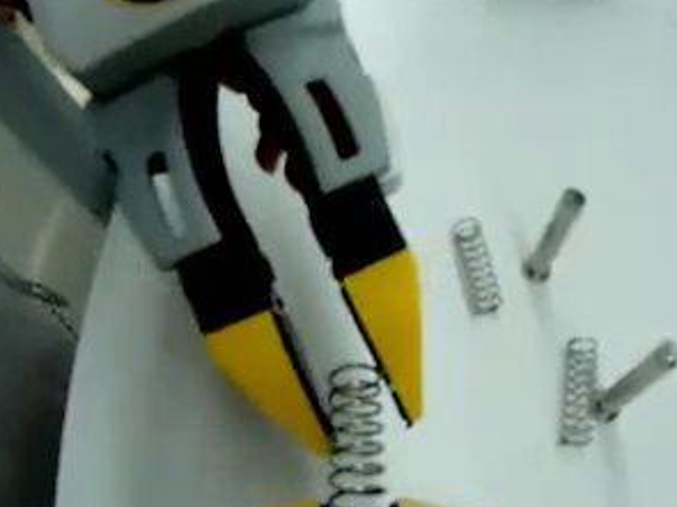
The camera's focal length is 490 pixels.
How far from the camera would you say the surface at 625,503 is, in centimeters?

16.5 centimeters.

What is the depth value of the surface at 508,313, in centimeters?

22.7 centimeters.

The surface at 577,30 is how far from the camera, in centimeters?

43.9 centimeters.

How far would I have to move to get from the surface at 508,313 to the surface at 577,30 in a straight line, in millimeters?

388 millimeters.

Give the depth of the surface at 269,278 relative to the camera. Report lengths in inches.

5.3 inches.

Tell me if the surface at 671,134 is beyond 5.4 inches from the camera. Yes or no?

Yes.

